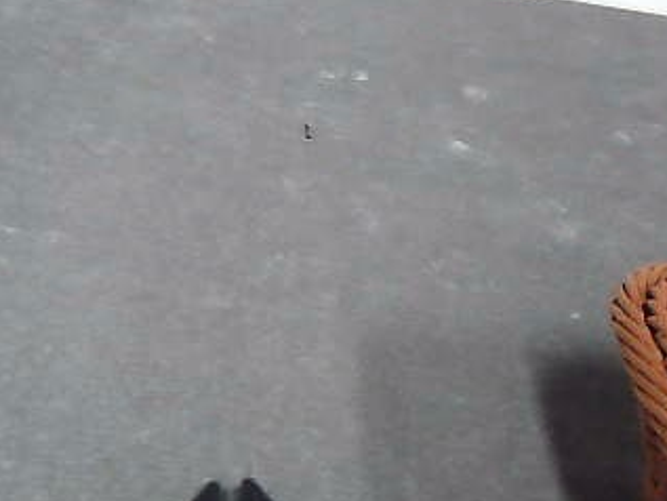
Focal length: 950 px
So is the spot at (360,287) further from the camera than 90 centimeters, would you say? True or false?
false
